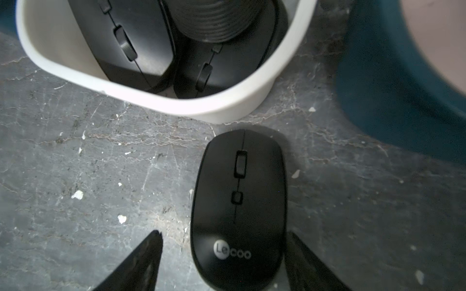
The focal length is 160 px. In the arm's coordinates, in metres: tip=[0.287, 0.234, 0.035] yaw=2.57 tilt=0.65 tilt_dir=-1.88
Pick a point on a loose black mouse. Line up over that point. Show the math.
Loose black mouse: pixel (239, 201)
Spot straight below the gripper: (225, 238)
Error right in the image ~ 0.009 m
Error up in the image ~ 0.020 m
Image right, in the arm's axes = (cos(yaw), sin(yaw)) = (cos(2.57), sin(2.57)) = (-0.841, 0.541)
Image up, in the arm's axes = (-sin(yaw), cos(yaw)) = (-0.541, -0.841)
Move = error right * image right + error up * image up = 0.009 * (-0.841, 0.541) + 0.020 * (-0.541, -0.841) = (-0.018, -0.012) m
New position = tip + move = (0.287, 0.234) + (-0.018, -0.012) = (0.269, 0.222) m
Distance to move = sqrt((-0.018)**2 + (-0.012)**2) = 0.022 m
Already lined up (within 0.02 m)? 0.022 >= 0.02, so no
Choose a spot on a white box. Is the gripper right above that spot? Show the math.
White box: pixel (176, 108)
Spot straight below the gripper: (225, 238)
Error right in the image ~ -0.012 m
Error up in the image ~ 0.058 m
Image right, in the arm's axes = (cos(yaw), sin(yaw)) = (cos(2.57), sin(2.57)) = (-0.841, 0.541)
Image up, in the arm's axes = (-sin(yaw), cos(yaw)) = (-0.541, -0.841)
Move = error right * image right + error up * image up = -0.012 * (-0.841, 0.541) + 0.058 * (-0.541, -0.841) = (-0.021, -0.055) m
New position = tip + move = (0.287, 0.234) + (-0.021, -0.055) = (0.266, 0.179) m
Distance to move = sqrt((-0.021)**2 + (-0.055)**2) = 0.059 m
Lined up (within 0.02 m)? 0.059 >= 0.02, so no
